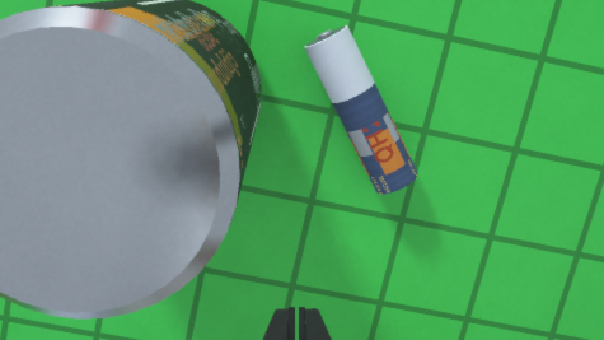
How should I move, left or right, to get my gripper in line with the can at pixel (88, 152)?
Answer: Left
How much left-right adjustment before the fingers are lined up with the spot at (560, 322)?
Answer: Right: 11.5 centimetres
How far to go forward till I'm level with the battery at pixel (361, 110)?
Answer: 9.9 centimetres
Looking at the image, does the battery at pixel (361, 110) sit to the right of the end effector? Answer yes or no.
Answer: Yes
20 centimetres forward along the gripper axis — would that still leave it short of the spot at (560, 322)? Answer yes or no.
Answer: No
